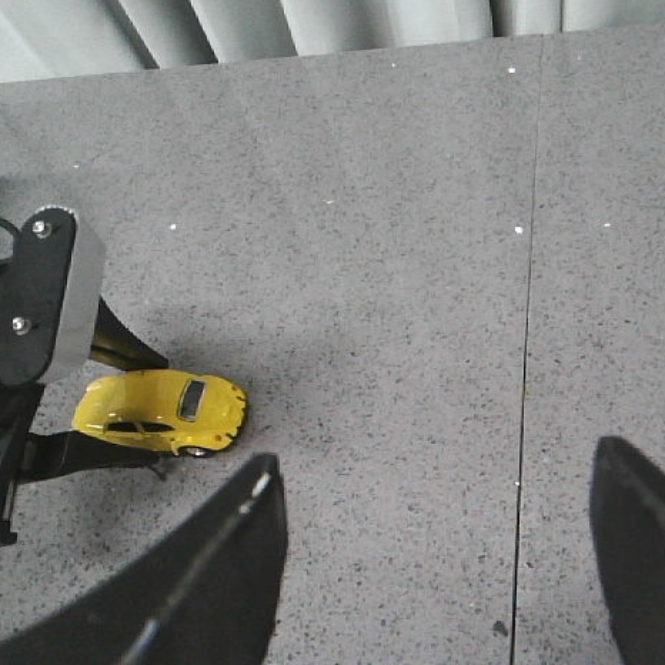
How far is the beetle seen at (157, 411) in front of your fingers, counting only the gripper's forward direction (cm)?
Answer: 24.9 cm
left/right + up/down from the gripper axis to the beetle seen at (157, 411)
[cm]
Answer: 15.7 cm left, 12.2 cm down
